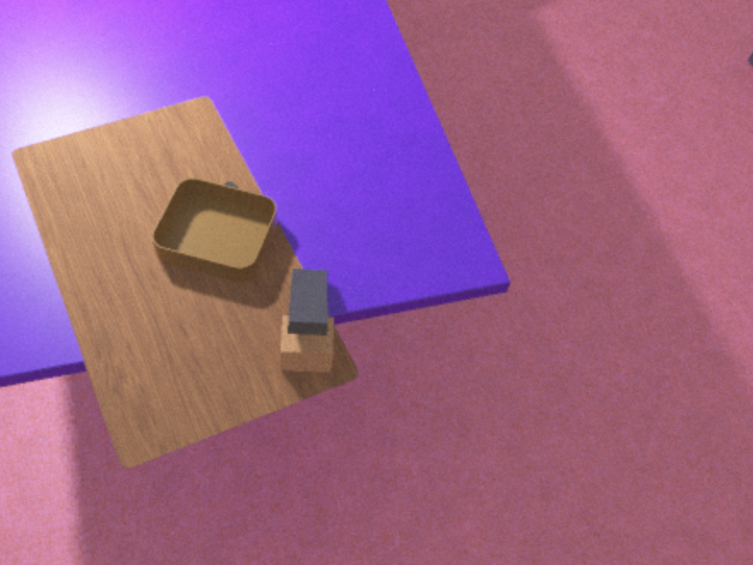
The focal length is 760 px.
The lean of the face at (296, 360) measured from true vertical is 1 degree.
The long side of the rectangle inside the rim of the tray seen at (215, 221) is 158 millimetres.
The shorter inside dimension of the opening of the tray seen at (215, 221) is 140 millimetres.
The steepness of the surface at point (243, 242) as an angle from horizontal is 0 degrees.
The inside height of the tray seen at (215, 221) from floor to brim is 34 millimetres.
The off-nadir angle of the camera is 36 degrees.
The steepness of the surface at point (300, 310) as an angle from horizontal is 29 degrees.
